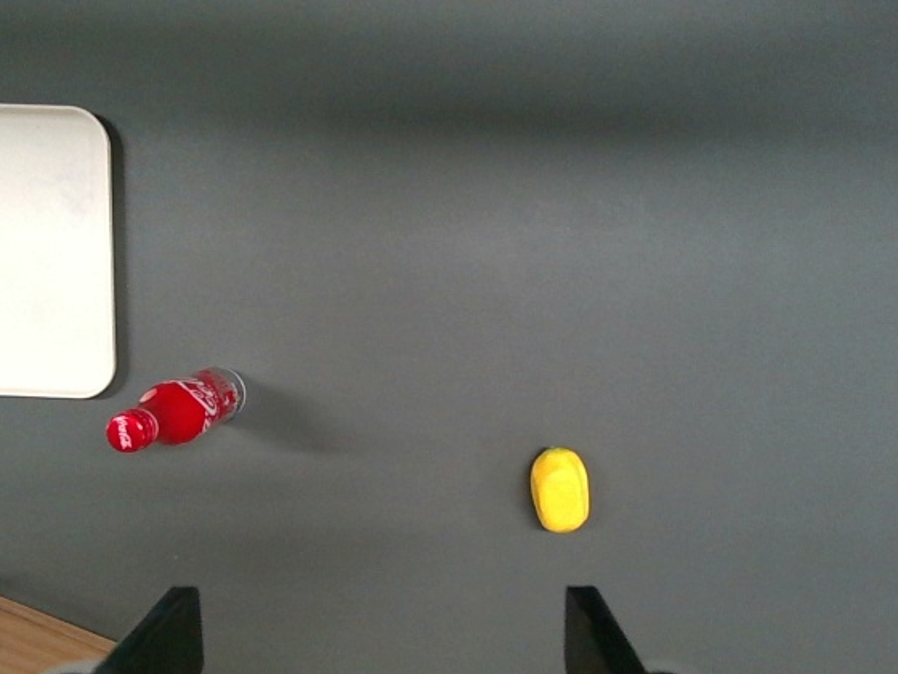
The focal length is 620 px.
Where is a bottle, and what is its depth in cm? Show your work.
Position in the image: (177, 410)
Endpoints: (166, 380), (185, 442)
Size in pixels = √((185 - 166)² + (442 - 380)²) = 65 px
Real size ≈ 5.1 cm
Distance from the camera = focal length × real size / size in pixels = 620 × 5.1 / 65 = 48.6 cm
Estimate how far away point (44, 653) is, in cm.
57.8
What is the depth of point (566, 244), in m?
0.573
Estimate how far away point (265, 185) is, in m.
0.569
